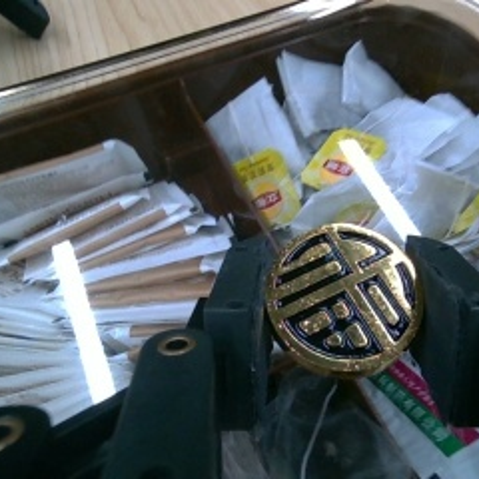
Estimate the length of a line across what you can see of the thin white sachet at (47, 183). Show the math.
Physical size ≈ 1.6 cm
Edge pixels: (42, 162), (53, 203)
Size in pixels = sqrt((53 - 42)^2 + (203 - 162)^2) = 42 px
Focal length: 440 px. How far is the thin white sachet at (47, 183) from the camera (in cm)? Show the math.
Distance from the camera = focal length * physical size / size in pixels = 440 * 1.6 / 42 = 16.8 cm
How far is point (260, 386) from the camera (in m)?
0.078
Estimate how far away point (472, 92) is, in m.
0.202
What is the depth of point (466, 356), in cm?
7.2
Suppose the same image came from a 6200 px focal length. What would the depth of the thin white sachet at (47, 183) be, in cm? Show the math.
Distance from the camera = focal length * physical size / size in pixels = 6200 * 1.6 / 42 = 236.2 cm
